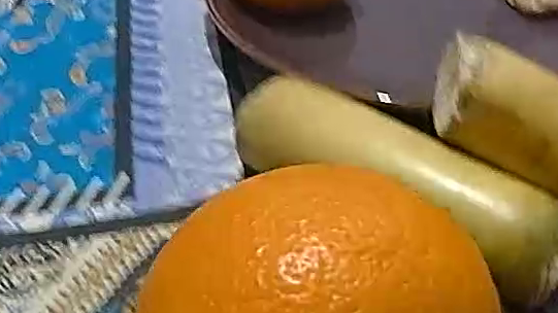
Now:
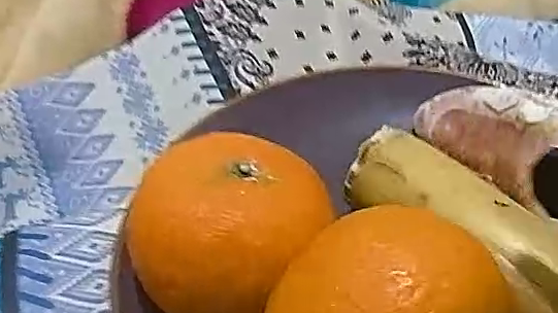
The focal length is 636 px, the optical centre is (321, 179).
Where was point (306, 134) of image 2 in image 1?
out of view
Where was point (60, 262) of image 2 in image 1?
out of view
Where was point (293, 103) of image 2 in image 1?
out of view
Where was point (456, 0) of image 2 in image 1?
out of view
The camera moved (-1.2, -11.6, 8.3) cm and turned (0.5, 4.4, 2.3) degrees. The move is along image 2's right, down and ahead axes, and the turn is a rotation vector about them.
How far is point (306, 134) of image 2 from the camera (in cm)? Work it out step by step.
Match in image 1: out of view, so can't triangulate
Estimated depth: about 25.0 cm
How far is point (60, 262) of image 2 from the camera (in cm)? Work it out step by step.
Match in image 1: out of view, so can't triangulate
Estimated depth: about 21.2 cm
